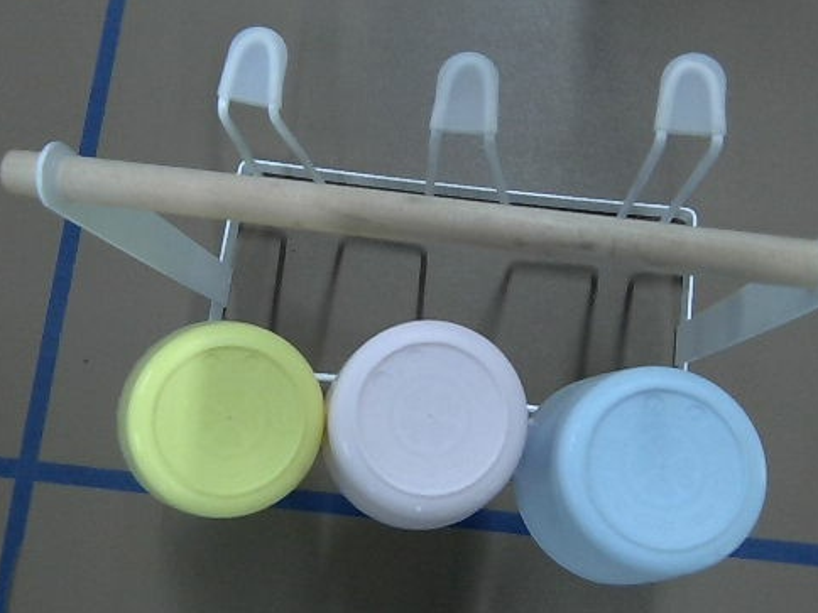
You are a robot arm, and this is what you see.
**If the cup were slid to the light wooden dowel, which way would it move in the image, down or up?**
up

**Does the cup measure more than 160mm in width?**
no

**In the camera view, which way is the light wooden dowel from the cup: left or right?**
left

